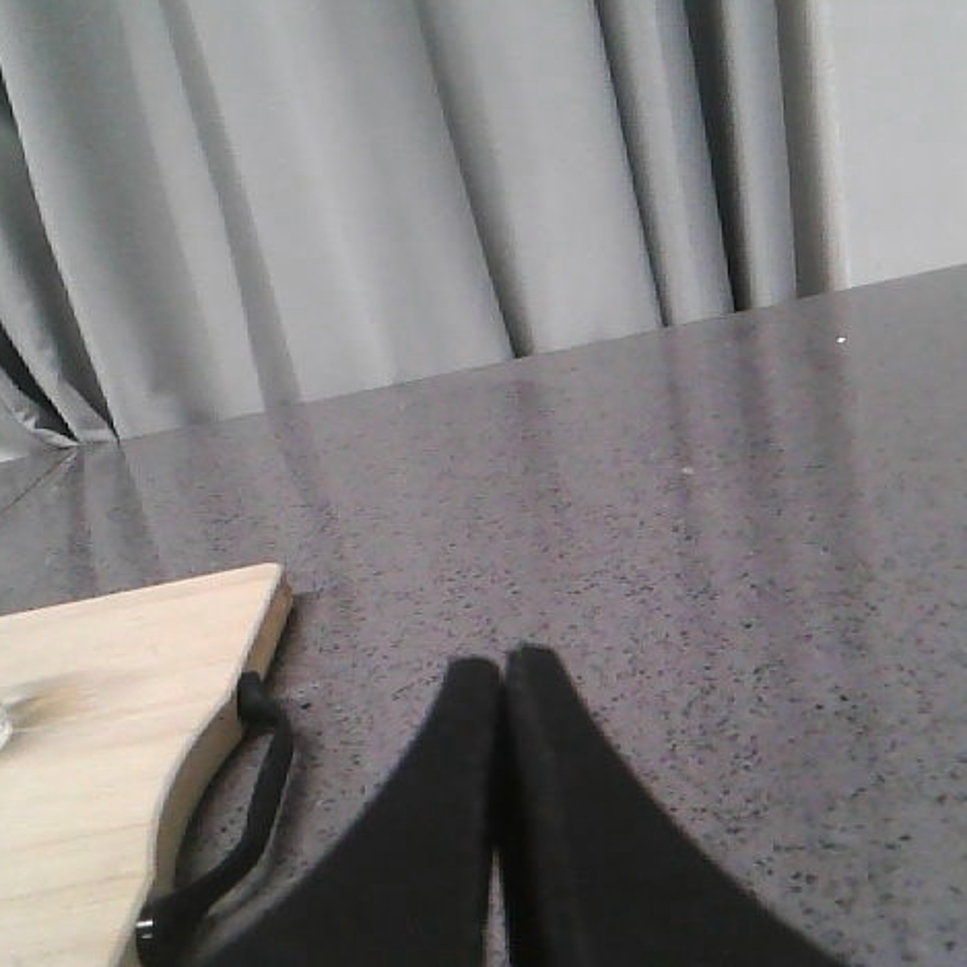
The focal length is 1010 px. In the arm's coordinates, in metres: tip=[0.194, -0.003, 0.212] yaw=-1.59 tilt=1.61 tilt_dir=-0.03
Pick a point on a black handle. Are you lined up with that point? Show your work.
Black handle: at (168, 924)
Where the gripper would land if lowered straight down: below the image
Error right in the image ~ -0.099 m
Error up in the image ~ 0.089 m
Image right, in the arm's axes = (cos(yaw), sin(yaw)) = (cos(-1.59), sin(-1.59)) = (-0.019, -1.000)
Image up, in the arm's axes = (-sin(yaw), cos(yaw)) = (1.000, -0.019)
Move = error right * image right + error up * image up = -0.099 * (-0.019, -1.000) + 0.089 * (1.000, -0.019) = (0.091, 0.097) m
New position = tip + move = (0.194, -0.003) + (0.091, 0.097) = (0.285, 0.094) m
Length of the move = sqrt(0.091**2 + 0.097**2) = 0.133 m
Lined up (within 0.02 m)? 0.133 >= 0.02, so no
